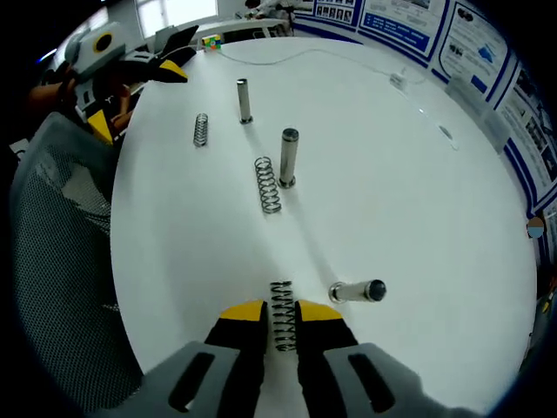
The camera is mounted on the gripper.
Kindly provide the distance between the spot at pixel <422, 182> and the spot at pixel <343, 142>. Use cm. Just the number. 11.3
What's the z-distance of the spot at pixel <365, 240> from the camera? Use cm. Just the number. 14.4
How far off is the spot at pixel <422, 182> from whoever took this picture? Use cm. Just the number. 17.6
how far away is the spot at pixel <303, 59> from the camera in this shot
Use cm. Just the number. 32.2
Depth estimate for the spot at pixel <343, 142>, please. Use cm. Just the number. 19.1
